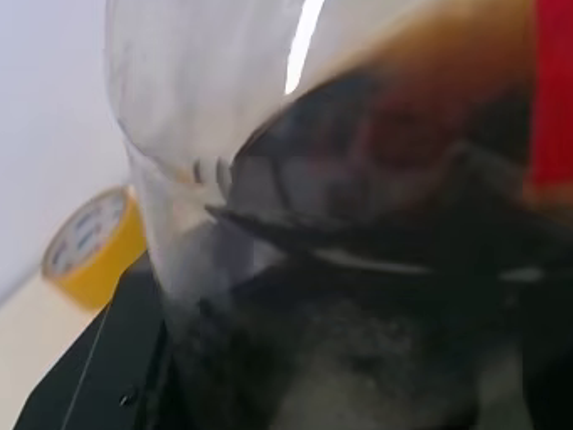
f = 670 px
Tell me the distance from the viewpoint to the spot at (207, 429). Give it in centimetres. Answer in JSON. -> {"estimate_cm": 7.1}
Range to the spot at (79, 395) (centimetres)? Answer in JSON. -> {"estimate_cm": 6.8}
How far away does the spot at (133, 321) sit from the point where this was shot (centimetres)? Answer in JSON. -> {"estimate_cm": 7.3}
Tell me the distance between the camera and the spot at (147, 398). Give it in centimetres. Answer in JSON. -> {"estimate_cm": 6.7}
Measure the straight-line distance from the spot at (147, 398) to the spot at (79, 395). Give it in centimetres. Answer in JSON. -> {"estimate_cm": 0.7}
